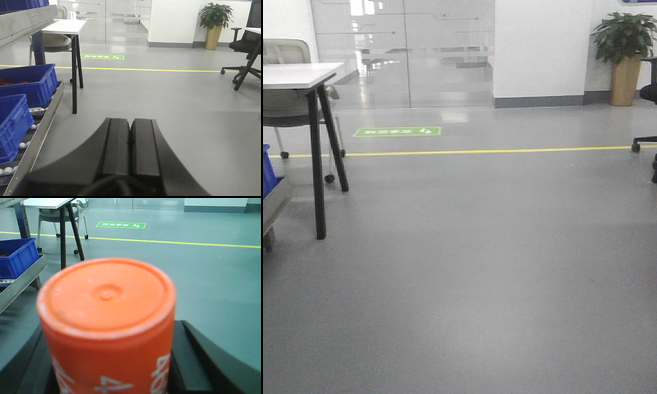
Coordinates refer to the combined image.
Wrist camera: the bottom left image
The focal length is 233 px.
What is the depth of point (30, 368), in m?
0.080
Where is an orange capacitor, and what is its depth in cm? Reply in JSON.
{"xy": [108, 323], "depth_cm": 6.9}
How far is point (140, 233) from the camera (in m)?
3.247
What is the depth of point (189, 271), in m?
2.263
